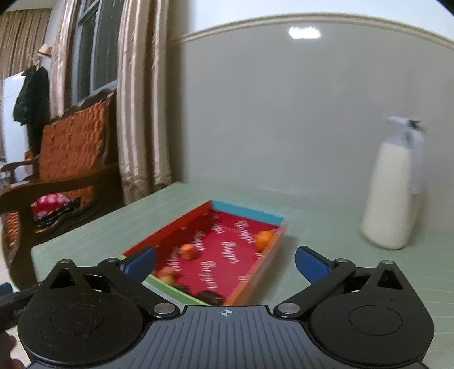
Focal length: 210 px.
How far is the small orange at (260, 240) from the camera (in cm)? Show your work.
Real size: about 3.6 cm
Edges: (256, 248), (267, 230)
Size in the image = sqrt((267 - 256)^2 + (248 - 230)^2) = 21 px
Distance = focal length * real size / size in the image = 210 * 3.6 / 21 = 36.0 cm
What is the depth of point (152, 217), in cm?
48.7
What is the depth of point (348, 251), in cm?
35.4
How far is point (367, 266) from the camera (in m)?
0.303
